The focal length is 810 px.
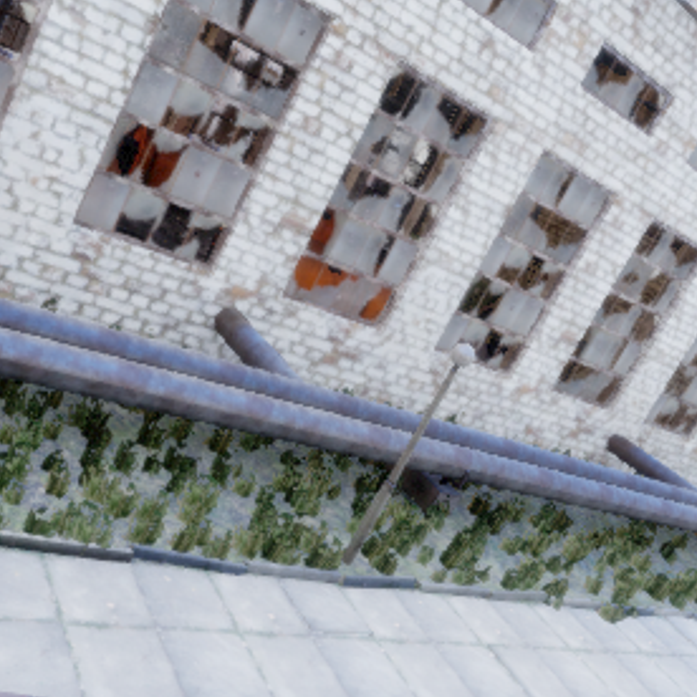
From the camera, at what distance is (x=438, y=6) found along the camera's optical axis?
15076 millimetres

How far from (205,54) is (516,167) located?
57.8ft

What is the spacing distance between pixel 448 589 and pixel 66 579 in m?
5.92

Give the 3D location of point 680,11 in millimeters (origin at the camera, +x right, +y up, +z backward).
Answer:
(7283, 7495, -18141)

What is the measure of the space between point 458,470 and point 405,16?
8334 millimetres

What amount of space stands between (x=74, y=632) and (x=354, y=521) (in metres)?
5.46

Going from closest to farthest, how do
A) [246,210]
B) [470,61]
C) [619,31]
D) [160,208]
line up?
[246,210] < [470,61] < [619,31] < [160,208]

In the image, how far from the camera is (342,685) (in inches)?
346

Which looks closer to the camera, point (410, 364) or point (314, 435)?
point (314, 435)

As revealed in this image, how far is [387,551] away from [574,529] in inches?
301

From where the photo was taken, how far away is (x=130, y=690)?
7.13 meters

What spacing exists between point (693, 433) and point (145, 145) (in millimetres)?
20351

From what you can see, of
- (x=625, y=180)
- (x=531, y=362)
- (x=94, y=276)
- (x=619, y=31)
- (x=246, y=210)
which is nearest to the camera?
(x=94, y=276)

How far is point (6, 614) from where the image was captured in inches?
282

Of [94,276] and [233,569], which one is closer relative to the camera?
[233,569]

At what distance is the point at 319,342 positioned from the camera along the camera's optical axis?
56.7 ft

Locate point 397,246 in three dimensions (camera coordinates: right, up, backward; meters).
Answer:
(2.32, 5.15, -40.15)

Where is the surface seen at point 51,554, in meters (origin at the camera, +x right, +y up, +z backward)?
(-3.09, -2.11, -8.25)

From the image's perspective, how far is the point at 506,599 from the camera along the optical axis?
12815mm

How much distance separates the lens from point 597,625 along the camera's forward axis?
13.8 m

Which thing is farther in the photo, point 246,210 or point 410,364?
point 410,364

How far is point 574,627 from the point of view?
1326 cm

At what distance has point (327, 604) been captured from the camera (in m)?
10.0
